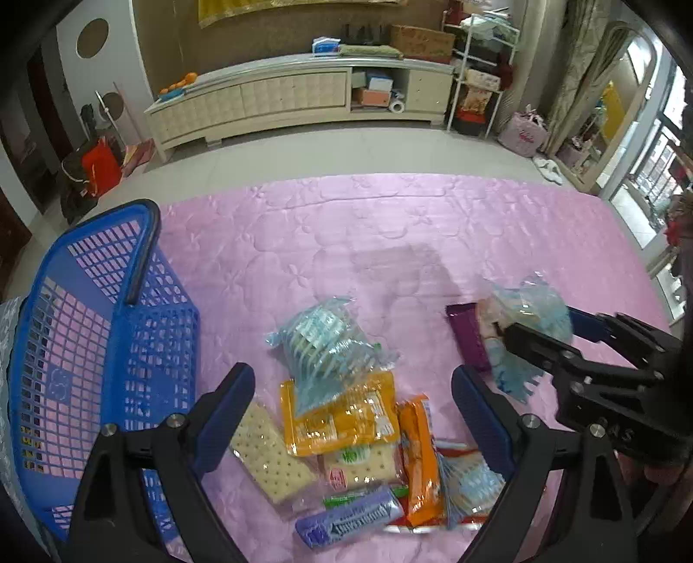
<question>Which is further into the scene, the pink quilt at (347, 225) or the purple pack at (466, 338)?</question>
<answer>the pink quilt</answer>
<question>Between the long cabinet at (299, 100) and the orange pack at (338, 416), what's closest to the camera?</question>
<answer>the orange pack</answer>
<question>Find out if the cracker pack at (269, 455) is farther than 38 centimetres from the camera
Yes or no?</question>
<answer>no</answer>
<question>I'm trying to tell which is farther from the camera, the point at (320, 108) or the point at (397, 409).</question>
<answer>the point at (320, 108)</answer>
<question>How much farther from the viewer is the point at (535, 263) than the point at (331, 331)? Roughly is fine.</question>
<answer>10 centimetres</answer>
<question>between the point at (348, 418) and the point at (575, 259) which is further from camera</question>
<answer>the point at (575, 259)</answer>
<question>Please report the distance between the lens and the point at (527, 234). Roughly is fine.</question>
<answer>31 centimetres</answer>
